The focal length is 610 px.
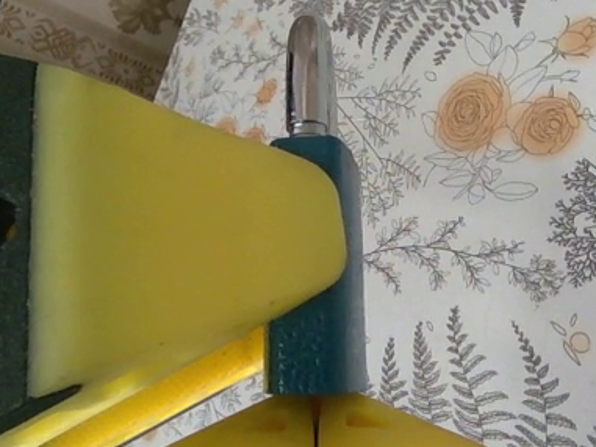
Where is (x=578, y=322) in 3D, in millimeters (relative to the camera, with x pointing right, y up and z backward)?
(104, -37, -227)

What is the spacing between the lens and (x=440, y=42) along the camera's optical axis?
311mm

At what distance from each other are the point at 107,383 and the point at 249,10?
448mm

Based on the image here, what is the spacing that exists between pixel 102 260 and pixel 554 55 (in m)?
0.249

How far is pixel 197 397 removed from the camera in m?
0.110

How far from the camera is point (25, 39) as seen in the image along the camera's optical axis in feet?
1.856

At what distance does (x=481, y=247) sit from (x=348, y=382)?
0.202 meters

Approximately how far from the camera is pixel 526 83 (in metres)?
0.267

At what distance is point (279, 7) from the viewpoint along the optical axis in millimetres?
439

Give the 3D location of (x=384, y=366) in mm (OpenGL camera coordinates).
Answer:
(40, -67, -290)

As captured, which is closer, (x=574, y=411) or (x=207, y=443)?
(x=207, y=443)

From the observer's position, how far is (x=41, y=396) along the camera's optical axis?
0.189ft

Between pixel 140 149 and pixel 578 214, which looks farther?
pixel 578 214

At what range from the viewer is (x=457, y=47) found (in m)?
0.302

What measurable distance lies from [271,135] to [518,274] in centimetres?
20.8

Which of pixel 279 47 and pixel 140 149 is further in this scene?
pixel 279 47

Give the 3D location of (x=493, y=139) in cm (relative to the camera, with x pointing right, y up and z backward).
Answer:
(8.8, 3.8, -27.3)

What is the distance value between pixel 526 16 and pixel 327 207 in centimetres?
24.1

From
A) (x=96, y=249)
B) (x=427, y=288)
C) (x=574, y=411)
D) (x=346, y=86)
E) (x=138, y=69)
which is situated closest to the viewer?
(x=96, y=249)

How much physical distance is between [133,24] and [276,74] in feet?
0.884

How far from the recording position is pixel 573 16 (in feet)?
0.841

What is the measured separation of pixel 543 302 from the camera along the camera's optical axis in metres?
0.239

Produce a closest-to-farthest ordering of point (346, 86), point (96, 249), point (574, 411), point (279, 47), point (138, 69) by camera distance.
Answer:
1. point (96, 249)
2. point (574, 411)
3. point (346, 86)
4. point (279, 47)
5. point (138, 69)
